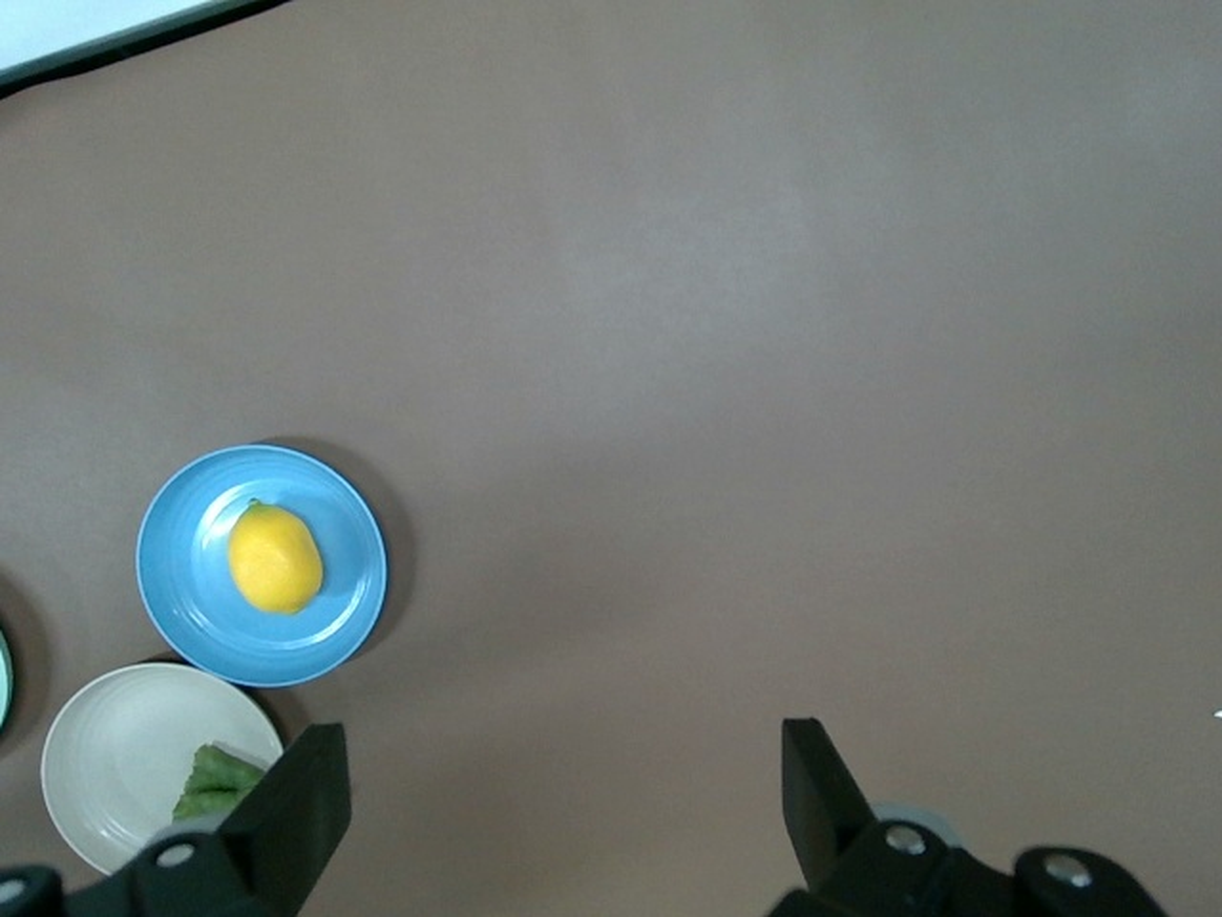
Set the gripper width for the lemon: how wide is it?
roughly 78 millimetres
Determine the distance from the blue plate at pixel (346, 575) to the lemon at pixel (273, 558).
roughly 71 millimetres
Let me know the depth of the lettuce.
roughly 616 millimetres
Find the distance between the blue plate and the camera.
roughly 606 millimetres
